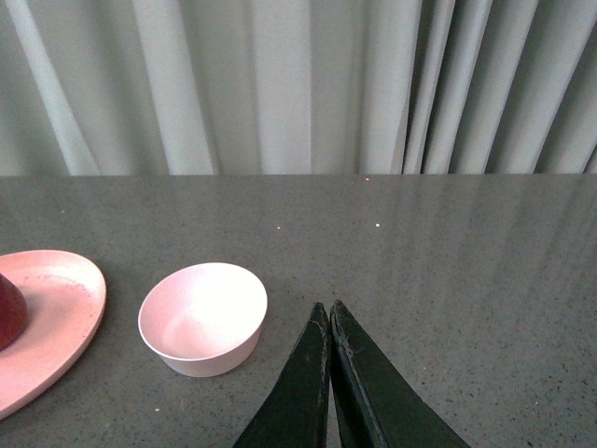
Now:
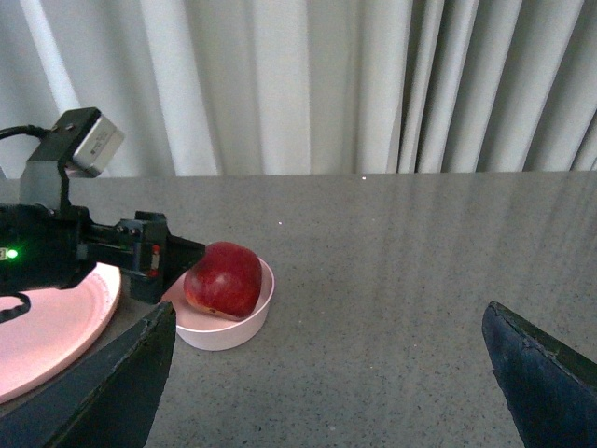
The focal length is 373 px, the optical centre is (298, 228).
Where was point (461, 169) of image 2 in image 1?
[470, 170]
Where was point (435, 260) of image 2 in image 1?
[444, 271]
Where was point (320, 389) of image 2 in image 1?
hidden
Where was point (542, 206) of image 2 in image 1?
[555, 212]
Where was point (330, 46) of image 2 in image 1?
[334, 39]
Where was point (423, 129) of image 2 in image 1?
[430, 128]
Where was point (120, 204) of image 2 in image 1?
[110, 206]
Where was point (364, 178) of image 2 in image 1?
[367, 179]
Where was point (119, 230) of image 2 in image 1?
moved
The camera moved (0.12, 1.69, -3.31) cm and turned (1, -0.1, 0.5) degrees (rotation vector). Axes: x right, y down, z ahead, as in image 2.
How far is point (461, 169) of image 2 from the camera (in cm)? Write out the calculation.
In image 1: (470, 170)
Lens distortion: small
With the camera's turn undone = (470, 170) rotated by (-1, 0.1, -0.5) degrees = (470, 175)
Disparity in x = 470 - 461 = 9 px, too small to triangulate
Depth ≈ 70.9 cm
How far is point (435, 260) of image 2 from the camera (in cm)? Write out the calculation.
In image 1: (444, 271)
Lens distortion: small
With the camera's turn undone = (444, 271) rotated by (-1, 0.1, -0.5) degrees = (445, 276)
Disparity in y = 276 - 260 = 16 px
Pixels from centre = 276 - 228 = 48 px
Depth = (focal length * move down - pixels from centre * move ahead) / disparity = (373 * 1.69 - 48 * (-3.31)) / 16 = (630.37 - (-158.88)) / 16 = 789.25 / 16 = 49.3 cm
